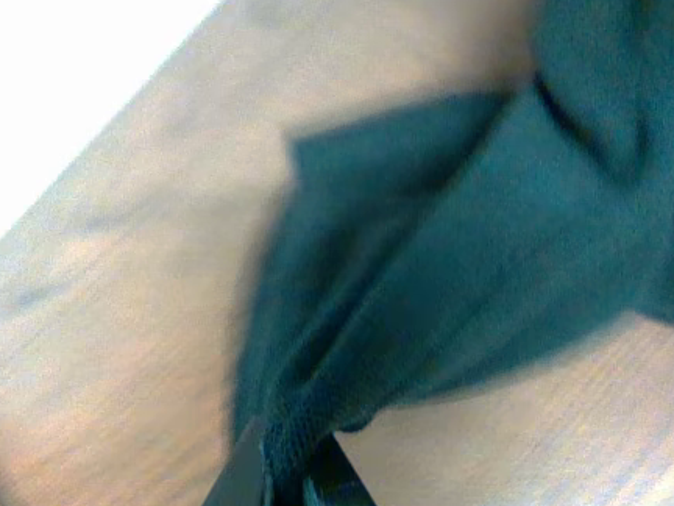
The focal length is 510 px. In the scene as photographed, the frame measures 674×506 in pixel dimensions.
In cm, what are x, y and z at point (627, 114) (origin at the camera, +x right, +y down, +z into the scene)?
(14.8, -7.1, 27.4)

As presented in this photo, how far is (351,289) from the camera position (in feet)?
0.99

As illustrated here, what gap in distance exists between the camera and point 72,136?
1.537 feet

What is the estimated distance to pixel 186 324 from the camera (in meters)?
0.36

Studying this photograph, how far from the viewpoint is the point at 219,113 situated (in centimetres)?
44.0

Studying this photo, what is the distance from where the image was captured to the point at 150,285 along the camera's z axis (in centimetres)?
38.3

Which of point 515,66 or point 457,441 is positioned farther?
point 515,66

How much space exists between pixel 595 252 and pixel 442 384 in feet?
0.33

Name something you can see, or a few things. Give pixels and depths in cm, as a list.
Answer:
- black garment [489,245]: 27.3 cm

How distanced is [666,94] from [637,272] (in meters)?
0.09

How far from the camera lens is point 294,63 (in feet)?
1.43

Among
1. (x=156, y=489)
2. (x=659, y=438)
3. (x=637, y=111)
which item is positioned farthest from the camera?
(x=156, y=489)

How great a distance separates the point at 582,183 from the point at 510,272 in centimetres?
5.9

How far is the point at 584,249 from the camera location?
26.3 centimetres

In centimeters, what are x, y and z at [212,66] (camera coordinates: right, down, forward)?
(-11.7, -17.5, 47.0)

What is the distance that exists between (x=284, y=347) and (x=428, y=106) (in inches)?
7.55

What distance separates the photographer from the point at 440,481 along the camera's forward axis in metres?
0.27

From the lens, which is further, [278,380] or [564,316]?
[278,380]
